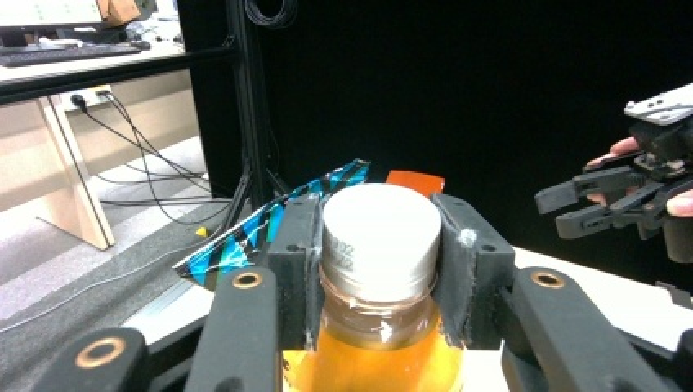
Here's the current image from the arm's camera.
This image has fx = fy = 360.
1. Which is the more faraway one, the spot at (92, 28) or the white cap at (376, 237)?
the spot at (92, 28)
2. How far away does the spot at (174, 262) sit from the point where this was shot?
1.45 meters
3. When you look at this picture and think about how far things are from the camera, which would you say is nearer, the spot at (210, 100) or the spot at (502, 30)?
the spot at (502, 30)
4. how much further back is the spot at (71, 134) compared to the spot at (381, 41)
0.17 meters
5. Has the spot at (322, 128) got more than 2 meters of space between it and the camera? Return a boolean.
false
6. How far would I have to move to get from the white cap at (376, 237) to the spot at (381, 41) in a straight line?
1.14 meters
